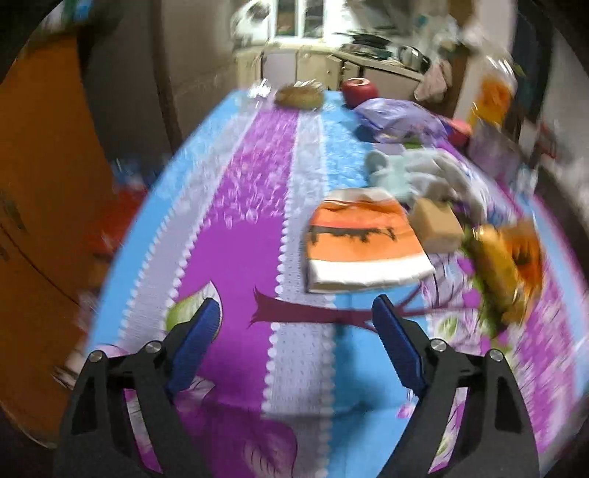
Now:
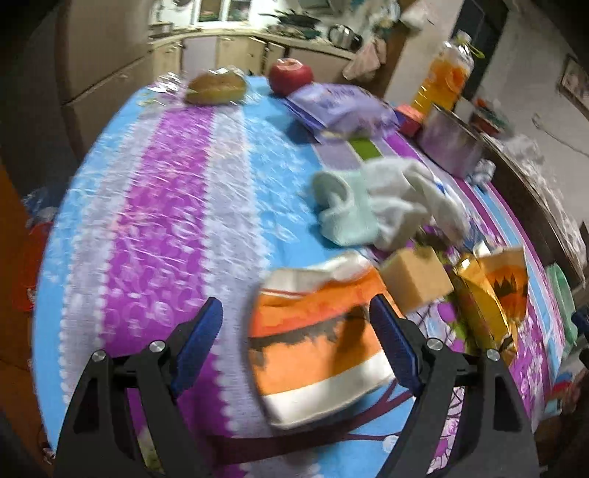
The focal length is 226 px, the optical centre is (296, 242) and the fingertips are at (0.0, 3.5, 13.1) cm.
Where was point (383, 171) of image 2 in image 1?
[418, 156]
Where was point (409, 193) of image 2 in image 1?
[436, 171]
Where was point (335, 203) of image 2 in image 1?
[378, 169]
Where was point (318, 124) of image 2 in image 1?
[377, 126]
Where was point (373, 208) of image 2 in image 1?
[407, 178]
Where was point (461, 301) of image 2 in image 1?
[479, 261]
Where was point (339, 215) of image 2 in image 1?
[380, 175]
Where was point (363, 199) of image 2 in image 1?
[401, 172]
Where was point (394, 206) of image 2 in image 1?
[422, 176]
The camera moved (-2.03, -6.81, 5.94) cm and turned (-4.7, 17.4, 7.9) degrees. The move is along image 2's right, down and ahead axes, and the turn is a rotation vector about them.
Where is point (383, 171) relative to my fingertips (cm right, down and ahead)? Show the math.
Same point in image 1: (418, 156)
Lens distortion: too large to triangulate
Depth by eye ≈ 16.6 cm
Right of the camera ≈ 7.0 cm
Down from the camera ≈ -5.7 cm
From the fingertips = (right, down, depth) - fingertips = (7.0, -5.7, 16.6) - (0.0, 3.5, 13.1) = (7.0, -9.2, 3.5) cm
Between the fingers? no
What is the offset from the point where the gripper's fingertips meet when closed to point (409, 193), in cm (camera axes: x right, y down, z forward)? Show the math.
Same point in image 1: (436, 171)
Lens distortion: too large to triangulate
Depth by eye ≈ 15.5 cm
Right of the camera ≈ 8.6 cm
Down from the camera ≈ -3.8 cm
From the fingertips = (right, down, depth) - fingertips = (8.6, -3.8, 15.5) - (0.0, 3.5, 13.1) = (8.6, -7.3, 2.4) cm
Between the fingers? no
